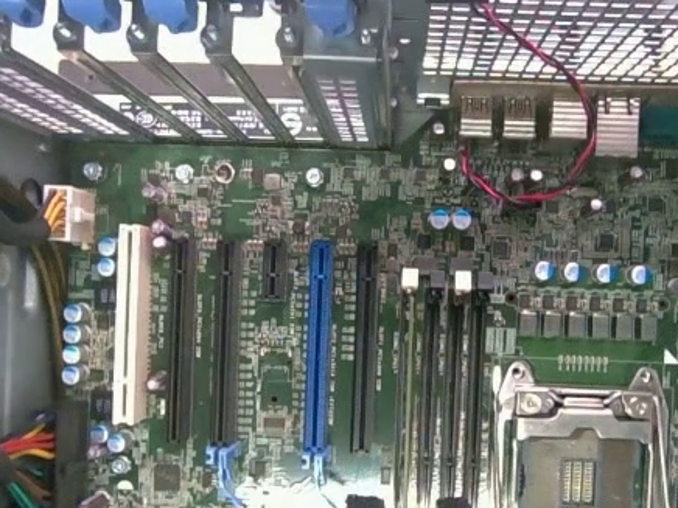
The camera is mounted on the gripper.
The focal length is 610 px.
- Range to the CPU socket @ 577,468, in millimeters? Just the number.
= 255
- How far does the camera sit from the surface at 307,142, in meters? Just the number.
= 0.271
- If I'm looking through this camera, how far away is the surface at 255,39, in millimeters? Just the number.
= 170
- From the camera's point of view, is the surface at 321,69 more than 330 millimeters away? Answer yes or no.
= no
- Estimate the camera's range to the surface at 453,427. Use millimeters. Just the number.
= 262
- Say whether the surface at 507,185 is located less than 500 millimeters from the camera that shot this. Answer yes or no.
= yes
